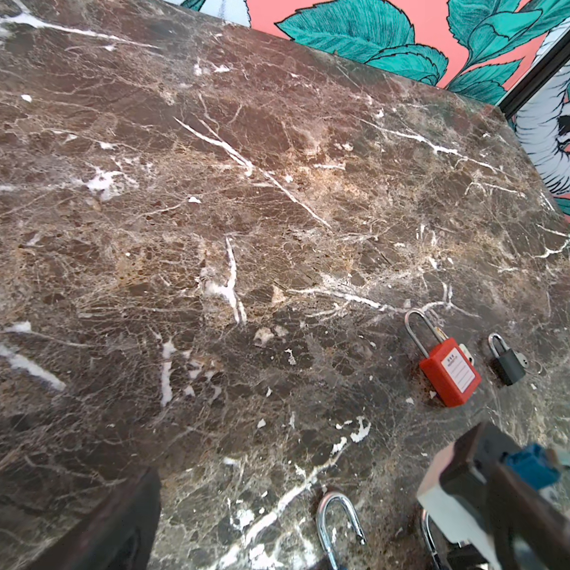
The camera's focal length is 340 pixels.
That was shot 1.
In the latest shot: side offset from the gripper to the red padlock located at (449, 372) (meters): 0.12 to the right
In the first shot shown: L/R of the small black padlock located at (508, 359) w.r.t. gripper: right
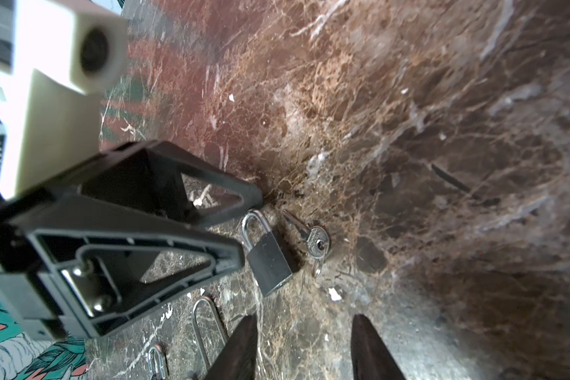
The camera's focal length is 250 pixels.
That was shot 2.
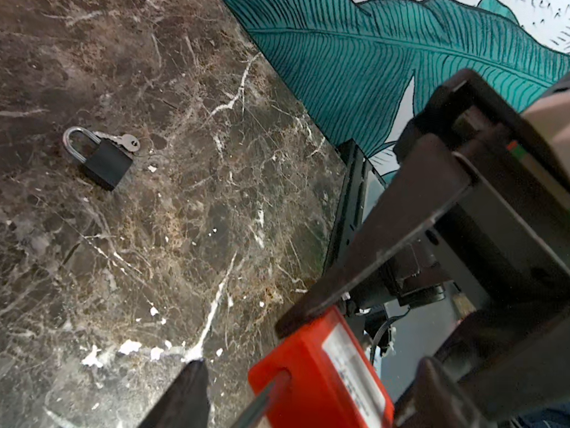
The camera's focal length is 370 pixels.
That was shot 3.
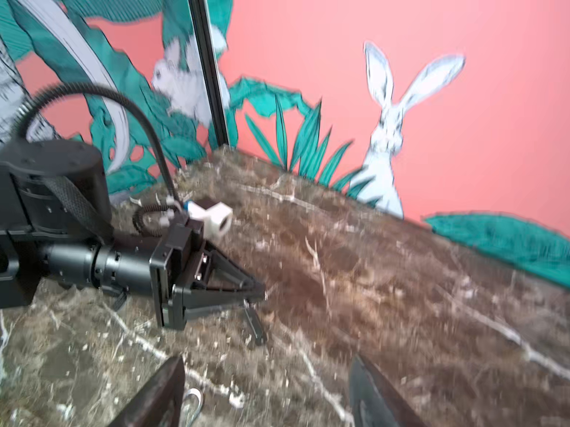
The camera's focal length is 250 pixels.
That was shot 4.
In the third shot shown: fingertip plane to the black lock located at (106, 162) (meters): 0.20
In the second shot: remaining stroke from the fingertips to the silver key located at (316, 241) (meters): 0.05
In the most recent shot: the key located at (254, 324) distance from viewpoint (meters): 0.40
